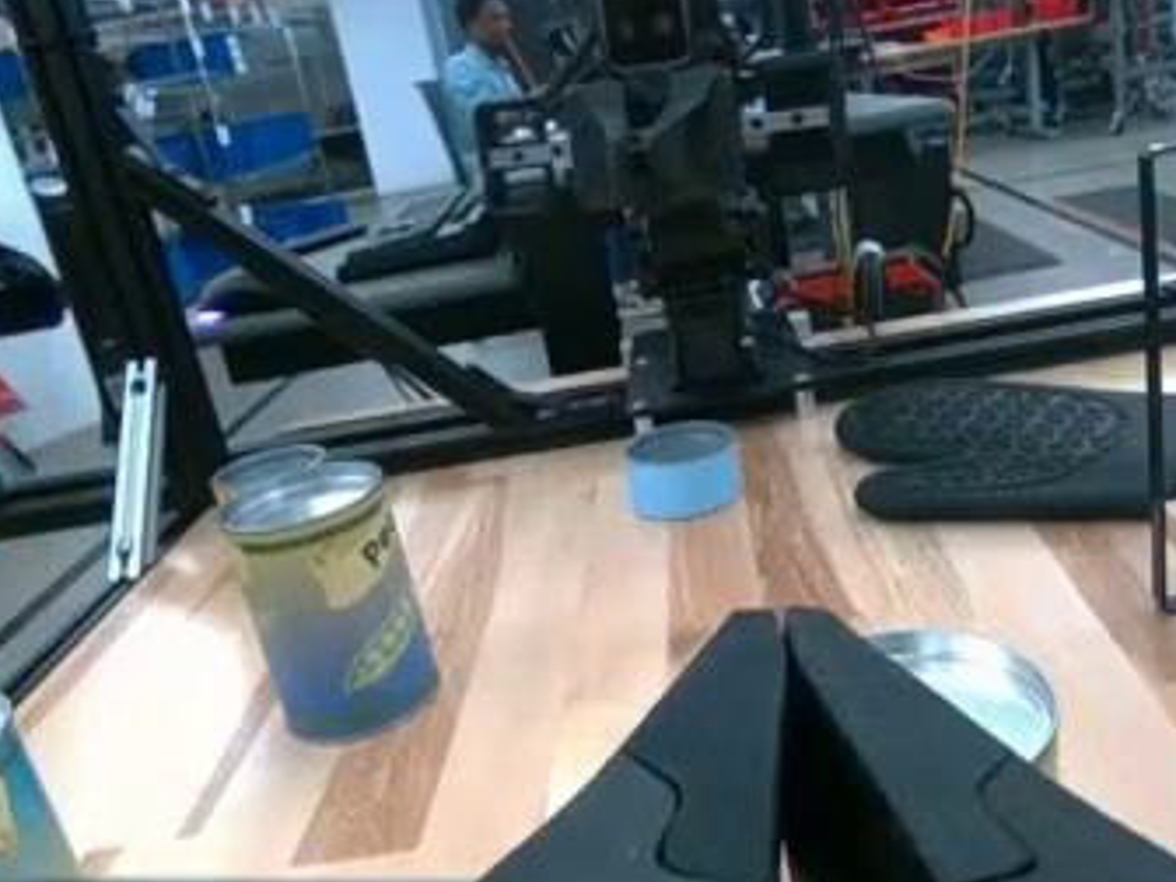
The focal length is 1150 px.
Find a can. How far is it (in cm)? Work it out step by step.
Location: (306, 519)
Edges: (295, 474), (370, 733)
Size in the image = √((370 − 295)² + (733 − 474)²) = 270 px
Real size ≈ 11.1 cm
Distance from the camera = focal length × real size ÷ size in the image = 1150 × 11.1 ÷ 270 = 47.3 cm
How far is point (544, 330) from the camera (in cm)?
107.2
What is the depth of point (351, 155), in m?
4.028
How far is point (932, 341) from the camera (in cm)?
77.8
